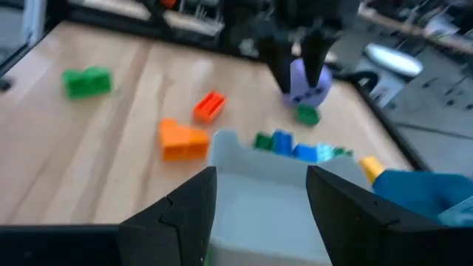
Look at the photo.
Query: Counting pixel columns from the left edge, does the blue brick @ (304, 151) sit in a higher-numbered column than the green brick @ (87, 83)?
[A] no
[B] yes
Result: B
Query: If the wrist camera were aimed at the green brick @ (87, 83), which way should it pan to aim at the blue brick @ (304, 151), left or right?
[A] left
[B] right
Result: B
